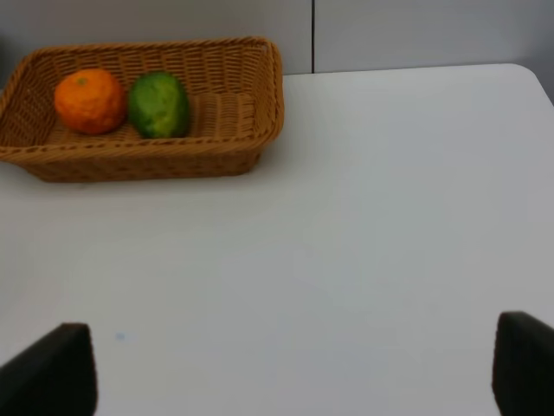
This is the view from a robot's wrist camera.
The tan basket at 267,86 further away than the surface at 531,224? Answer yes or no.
yes
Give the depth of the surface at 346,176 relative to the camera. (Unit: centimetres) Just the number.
52.3
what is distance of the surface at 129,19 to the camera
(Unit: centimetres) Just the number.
58.9
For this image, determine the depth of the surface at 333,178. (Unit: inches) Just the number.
20.6
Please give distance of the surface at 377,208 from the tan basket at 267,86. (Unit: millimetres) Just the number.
179
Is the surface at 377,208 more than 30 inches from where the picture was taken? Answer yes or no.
no
